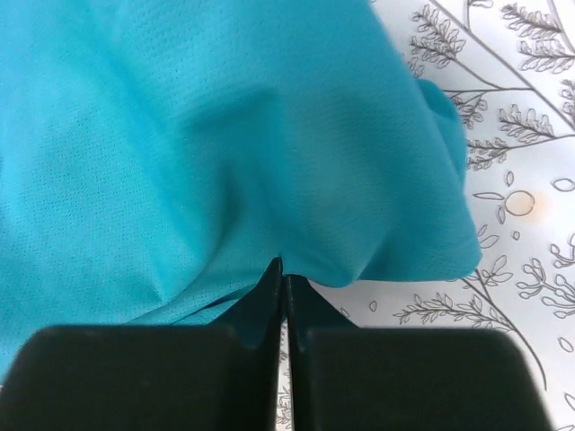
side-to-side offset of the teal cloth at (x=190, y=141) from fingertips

3.2 centimetres left, approximately.

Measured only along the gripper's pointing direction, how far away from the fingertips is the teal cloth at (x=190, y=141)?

About 1.7 centimetres, forward only.

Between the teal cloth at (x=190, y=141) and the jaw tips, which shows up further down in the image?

In the image, the jaw tips appear further down.

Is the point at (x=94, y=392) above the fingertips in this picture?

No.

